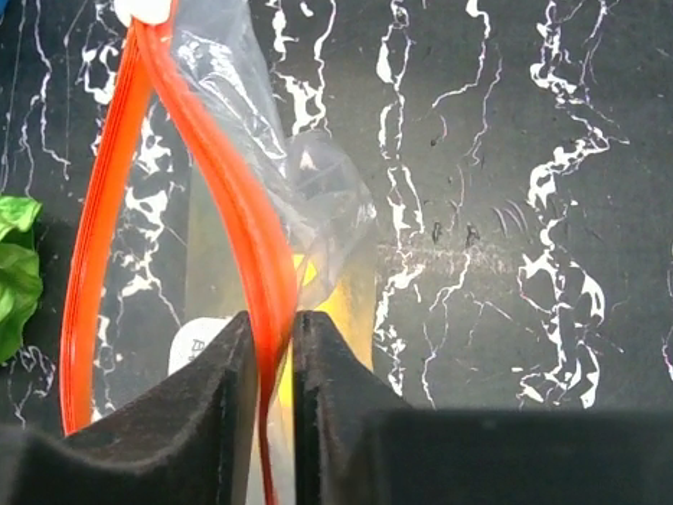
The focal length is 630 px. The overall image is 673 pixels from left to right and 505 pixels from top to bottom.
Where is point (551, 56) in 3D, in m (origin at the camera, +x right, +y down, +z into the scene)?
(0.138, -0.126, 0.408)

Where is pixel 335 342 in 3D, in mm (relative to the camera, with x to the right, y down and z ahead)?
(0, 17, 120)

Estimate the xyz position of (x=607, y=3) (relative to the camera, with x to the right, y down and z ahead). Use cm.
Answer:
(17.6, -16.3, 41.3)

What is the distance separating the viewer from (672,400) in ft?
1.235

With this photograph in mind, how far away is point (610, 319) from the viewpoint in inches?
15.08

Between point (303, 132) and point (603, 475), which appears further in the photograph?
point (303, 132)

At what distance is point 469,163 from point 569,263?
87 mm

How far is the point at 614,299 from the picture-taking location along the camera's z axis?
1.263ft

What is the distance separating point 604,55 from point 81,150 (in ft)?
1.125

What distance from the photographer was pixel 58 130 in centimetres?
39.7

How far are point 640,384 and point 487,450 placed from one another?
0.391m

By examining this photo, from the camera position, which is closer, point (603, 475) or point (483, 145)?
point (603, 475)

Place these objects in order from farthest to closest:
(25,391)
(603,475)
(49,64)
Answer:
(49,64)
(25,391)
(603,475)

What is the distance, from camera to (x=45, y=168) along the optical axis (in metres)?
0.394

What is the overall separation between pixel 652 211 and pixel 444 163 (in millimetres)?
131

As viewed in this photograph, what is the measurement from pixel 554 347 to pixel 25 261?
318mm

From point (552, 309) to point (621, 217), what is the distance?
0.073 meters

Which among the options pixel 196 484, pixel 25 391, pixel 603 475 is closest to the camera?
pixel 603 475

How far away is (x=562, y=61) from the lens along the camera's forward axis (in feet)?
1.336

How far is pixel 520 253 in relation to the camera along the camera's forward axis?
0.389m

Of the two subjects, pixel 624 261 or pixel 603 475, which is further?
pixel 624 261

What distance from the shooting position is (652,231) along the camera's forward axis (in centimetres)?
39.1

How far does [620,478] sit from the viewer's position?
3.3 cm
